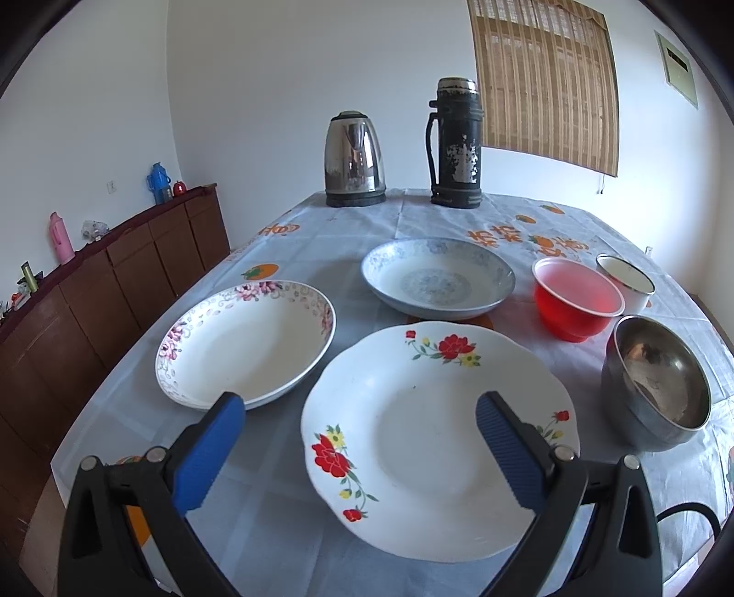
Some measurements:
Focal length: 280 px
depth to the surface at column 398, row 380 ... 0.2 metres
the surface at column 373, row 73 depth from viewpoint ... 1.4 metres
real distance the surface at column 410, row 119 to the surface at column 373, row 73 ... 0.4 metres
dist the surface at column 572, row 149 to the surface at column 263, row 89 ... 2.3 metres
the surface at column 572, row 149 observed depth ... 1.3 metres
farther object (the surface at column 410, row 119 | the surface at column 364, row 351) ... the surface at column 410, row 119
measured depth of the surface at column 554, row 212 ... 0.6 metres
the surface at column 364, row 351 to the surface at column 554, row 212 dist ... 0.8 metres
